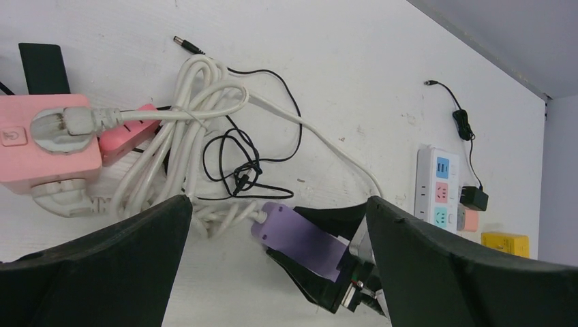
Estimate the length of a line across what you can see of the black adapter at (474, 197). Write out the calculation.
Physical size ≈ 4.2 cm
Opposite edges: (472, 209), (476, 187)
Size in pixels = √((476 - 472)² + (209 - 187)²) = 22 px
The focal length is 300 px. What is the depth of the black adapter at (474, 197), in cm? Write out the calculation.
Depth = focal length × physical size / size in pixels = 300 × 4.2 / 22 = 57.3 cm
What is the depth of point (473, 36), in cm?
62.7
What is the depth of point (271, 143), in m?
0.376
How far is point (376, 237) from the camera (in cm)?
13.1
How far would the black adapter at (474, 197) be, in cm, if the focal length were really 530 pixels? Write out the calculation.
Depth = focal length × physical size / size in pixels = 530 × 4.2 / 22 = 101.2 cm
